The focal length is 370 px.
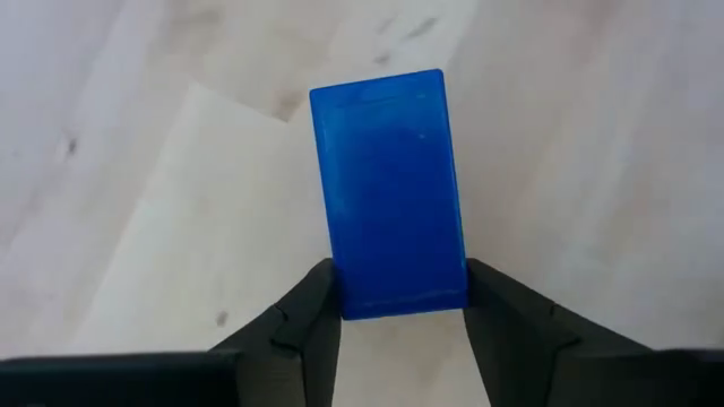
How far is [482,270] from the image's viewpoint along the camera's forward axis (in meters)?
0.094

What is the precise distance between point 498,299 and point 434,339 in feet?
0.218

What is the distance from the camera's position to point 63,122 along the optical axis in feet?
0.525

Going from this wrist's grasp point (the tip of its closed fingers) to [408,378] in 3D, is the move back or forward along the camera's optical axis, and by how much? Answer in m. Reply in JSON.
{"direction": "forward", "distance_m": 0.029}

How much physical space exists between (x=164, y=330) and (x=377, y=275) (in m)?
0.108

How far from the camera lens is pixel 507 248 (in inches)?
5.36

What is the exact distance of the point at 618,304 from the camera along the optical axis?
0.429ft

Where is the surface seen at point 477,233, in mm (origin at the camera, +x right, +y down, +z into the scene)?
(42, 10, 138)

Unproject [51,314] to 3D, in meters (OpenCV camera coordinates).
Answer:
(-0.136, 0.047, 0.157)

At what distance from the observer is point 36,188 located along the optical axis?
16.0 centimetres

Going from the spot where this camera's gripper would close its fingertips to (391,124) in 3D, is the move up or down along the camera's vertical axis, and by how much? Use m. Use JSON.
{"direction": "up", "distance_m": 0.040}

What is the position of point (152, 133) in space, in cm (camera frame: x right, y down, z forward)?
(-9.1, -3.1, 15.5)

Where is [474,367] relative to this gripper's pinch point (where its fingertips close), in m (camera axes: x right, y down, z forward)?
(0.031, 0.041, 0.026)

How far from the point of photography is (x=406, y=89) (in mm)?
91

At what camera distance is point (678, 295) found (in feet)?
0.422

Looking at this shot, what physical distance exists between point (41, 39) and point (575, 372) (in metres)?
0.230

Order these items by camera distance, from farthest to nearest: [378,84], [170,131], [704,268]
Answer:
[170,131], [704,268], [378,84]

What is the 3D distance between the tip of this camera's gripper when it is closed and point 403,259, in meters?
0.017

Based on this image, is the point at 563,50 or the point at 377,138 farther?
the point at 563,50

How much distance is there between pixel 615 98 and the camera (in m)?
0.134

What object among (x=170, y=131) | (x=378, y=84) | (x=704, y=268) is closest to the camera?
(x=378, y=84)

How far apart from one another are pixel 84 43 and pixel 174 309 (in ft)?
0.406

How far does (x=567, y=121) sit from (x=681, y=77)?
0.139 feet

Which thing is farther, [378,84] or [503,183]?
[503,183]

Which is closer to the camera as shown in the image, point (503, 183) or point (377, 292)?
point (377, 292)

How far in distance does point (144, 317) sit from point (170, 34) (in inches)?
4.75

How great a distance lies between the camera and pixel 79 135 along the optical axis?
0.159 m
